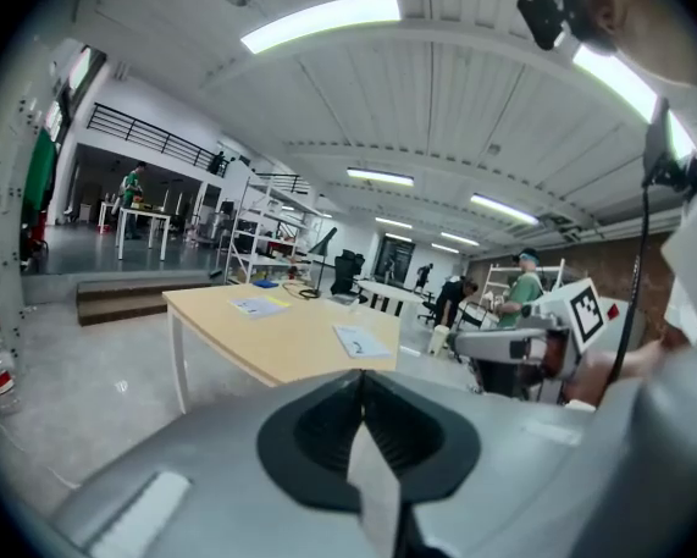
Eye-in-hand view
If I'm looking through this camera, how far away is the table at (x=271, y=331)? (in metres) The camera depth at the table at (x=271, y=331) is 0.66 m.
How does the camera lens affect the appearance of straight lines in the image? The wide-angle lens makes straight lines appear visibly curved, particularly along the ceiling.
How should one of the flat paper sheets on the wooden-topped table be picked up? It should be slid gently to the table's edge and gripped there, so that it does not crease.
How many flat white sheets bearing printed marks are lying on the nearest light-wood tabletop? Two sheets
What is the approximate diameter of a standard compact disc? Approximately 12 centimetres
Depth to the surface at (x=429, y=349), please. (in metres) In this image, the depth of the surface at (x=429, y=349) is roughly 2.50 m.
